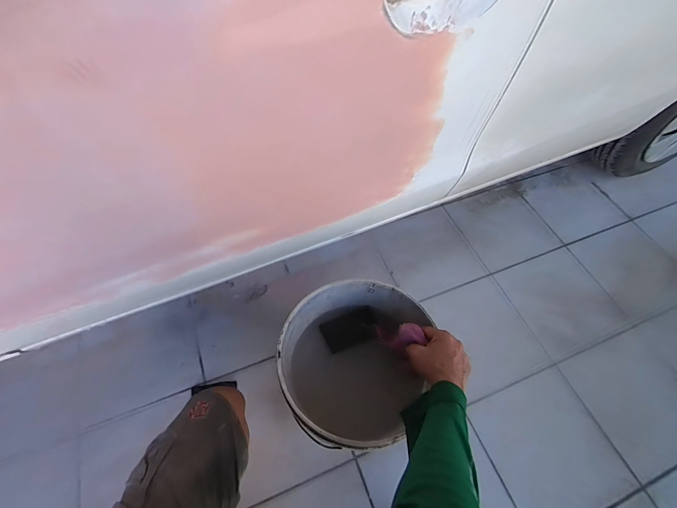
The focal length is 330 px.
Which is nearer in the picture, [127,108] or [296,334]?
[127,108]

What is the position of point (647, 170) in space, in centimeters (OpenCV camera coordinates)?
(117.7, -31.9, 127.5)

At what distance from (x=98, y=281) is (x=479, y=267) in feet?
3.248

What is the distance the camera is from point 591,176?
1.241 m

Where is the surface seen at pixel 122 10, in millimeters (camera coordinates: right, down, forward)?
(-182, -206, 282)

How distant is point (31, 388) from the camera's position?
2.882 ft

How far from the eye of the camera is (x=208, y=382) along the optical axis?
873mm

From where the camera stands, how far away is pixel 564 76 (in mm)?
648

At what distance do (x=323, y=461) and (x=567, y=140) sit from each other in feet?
3.184

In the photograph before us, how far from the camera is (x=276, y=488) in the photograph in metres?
0.789

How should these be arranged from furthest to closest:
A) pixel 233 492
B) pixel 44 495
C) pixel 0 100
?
1. pixel 44 495
2. pixel 233 492
3. pixel 0 100

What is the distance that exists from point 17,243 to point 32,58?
24.5cm

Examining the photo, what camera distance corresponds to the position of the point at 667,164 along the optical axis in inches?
50.53

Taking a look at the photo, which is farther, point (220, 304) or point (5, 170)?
point (220, 304)

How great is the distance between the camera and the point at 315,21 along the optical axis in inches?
13.74

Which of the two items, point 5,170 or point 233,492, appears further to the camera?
point 233,492

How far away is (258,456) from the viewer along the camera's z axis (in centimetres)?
82.1

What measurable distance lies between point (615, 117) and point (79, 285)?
1158 mm

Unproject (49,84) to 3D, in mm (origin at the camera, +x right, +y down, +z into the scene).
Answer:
(-259, -152, 300)

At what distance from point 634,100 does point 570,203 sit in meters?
0.524

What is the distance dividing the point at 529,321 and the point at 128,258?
1083 mm

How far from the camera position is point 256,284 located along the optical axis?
1.023m

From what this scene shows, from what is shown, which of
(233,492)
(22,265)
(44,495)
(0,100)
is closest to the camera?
(0,100)
